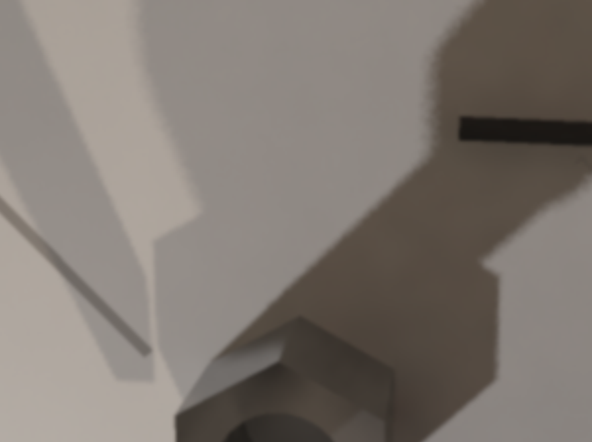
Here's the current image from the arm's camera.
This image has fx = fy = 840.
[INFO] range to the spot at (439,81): 132 millimetres
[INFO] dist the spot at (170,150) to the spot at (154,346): 35 millimetres
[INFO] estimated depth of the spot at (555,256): 136 millimetres
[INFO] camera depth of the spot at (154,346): 155 millimetres
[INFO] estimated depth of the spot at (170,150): 144 millimetres
